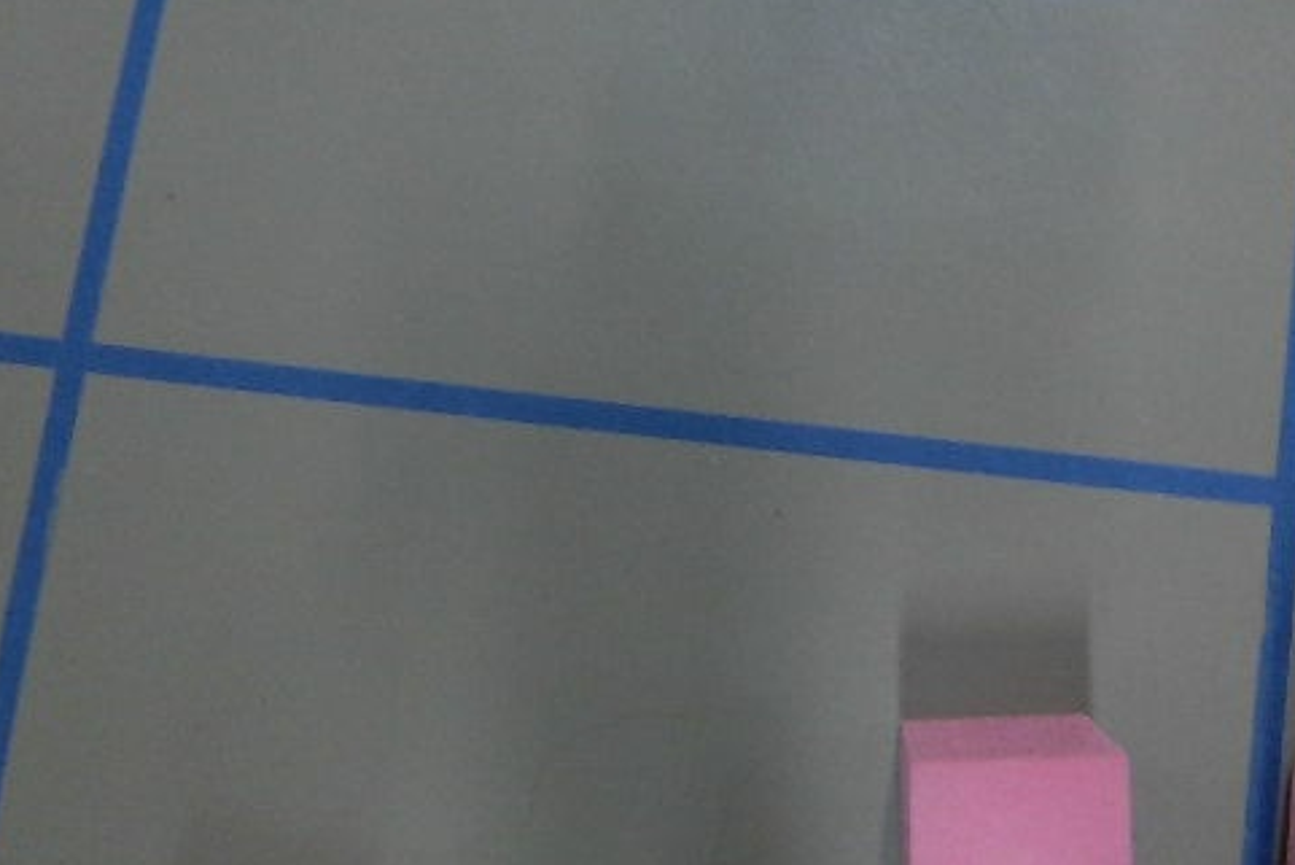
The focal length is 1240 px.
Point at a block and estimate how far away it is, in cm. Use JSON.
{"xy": [1016, 809], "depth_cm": 33.9}
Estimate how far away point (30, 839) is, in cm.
39.4
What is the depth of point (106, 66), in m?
0.423
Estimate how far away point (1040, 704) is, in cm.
40.2
